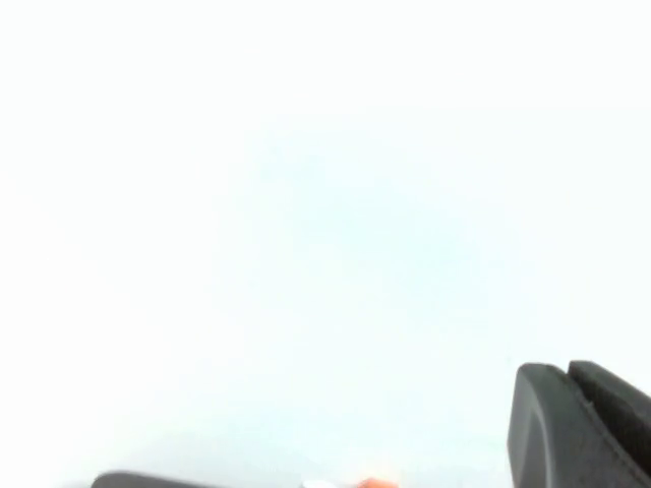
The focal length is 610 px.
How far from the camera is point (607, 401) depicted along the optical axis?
3.71 inches

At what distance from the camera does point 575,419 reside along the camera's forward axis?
8.8 cm

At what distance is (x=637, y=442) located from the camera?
0.284 ft

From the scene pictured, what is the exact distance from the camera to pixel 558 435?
0.085m

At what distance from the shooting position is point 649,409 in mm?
92

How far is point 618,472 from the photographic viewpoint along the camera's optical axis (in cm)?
7.5

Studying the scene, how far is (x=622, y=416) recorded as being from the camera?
9.1cm

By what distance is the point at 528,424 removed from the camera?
103mm

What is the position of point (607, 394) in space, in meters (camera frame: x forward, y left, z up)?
(0.096, -0.044, -0.022)

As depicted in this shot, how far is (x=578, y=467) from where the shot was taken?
76 millimetres
